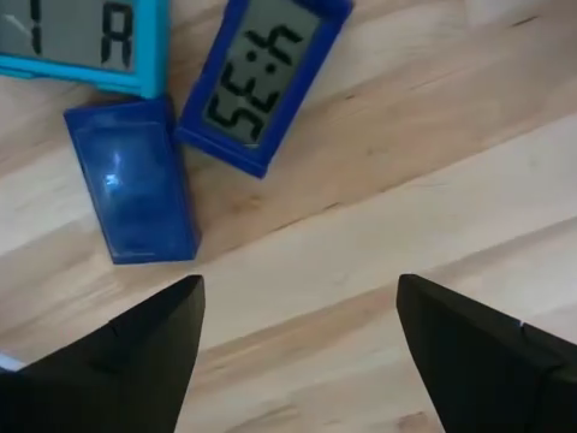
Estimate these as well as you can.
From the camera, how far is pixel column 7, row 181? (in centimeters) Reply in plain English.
Roughly 15.0 centimeters.
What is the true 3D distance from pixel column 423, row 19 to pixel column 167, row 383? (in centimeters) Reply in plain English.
Roughly 13.1 centimeters in a straight line.
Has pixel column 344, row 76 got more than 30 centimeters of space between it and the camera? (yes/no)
No
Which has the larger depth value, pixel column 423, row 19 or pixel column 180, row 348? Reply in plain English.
Pixel column 423, row 19 is more distant.
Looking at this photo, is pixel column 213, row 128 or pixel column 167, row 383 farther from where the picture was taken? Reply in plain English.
Farther: pixel column 213, row 128
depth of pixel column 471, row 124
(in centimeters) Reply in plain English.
About 14.6 centimeters from the camera.
